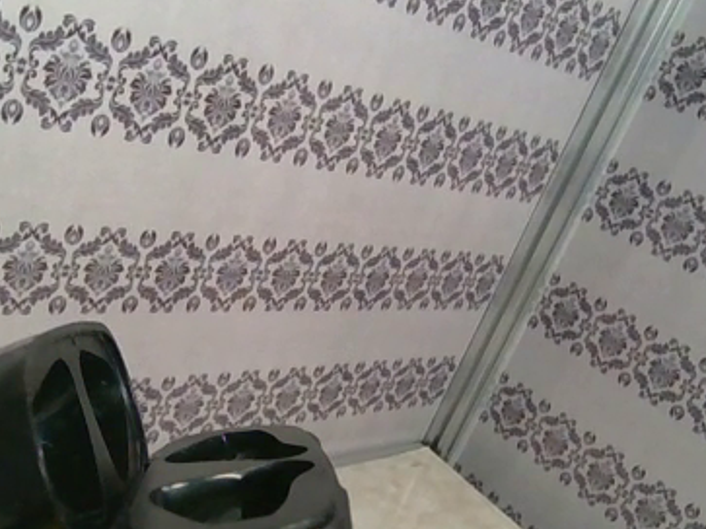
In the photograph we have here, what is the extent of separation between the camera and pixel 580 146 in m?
0.86

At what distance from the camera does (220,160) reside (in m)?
0.57

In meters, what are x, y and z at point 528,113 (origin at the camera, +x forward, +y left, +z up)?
(0.792, -0.170, 0.147)

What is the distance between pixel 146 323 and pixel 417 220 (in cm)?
29.2

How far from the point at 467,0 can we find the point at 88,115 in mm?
341

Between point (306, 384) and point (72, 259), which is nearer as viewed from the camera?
point (72, 259)

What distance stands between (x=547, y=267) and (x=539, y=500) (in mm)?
266

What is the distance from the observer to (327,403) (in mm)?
800

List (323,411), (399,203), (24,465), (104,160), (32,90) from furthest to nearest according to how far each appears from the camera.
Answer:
(323,411)
(399,203)
(104,160)
(32,90)
(24,465)

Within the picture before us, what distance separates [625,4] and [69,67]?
0.58m

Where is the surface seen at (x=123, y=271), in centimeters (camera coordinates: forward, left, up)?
(55.2, 17.0, -0.5)

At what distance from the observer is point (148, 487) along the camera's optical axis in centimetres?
7.5

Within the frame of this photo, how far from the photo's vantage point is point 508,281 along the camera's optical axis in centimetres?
90.6

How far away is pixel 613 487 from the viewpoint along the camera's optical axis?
2.747 feet

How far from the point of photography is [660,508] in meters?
0.80

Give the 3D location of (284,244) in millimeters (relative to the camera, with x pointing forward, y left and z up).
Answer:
(651, 59, 17)

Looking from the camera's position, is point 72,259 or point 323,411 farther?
point 323,411

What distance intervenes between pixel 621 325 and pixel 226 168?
1.568ft

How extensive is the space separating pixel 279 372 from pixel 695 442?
0.41 meters

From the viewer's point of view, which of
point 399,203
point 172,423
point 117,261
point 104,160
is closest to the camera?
point 104,160

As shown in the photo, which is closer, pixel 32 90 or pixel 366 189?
pixel 32 90

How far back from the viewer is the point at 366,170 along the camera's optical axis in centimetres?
67.7

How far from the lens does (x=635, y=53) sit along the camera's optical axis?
2.701ft
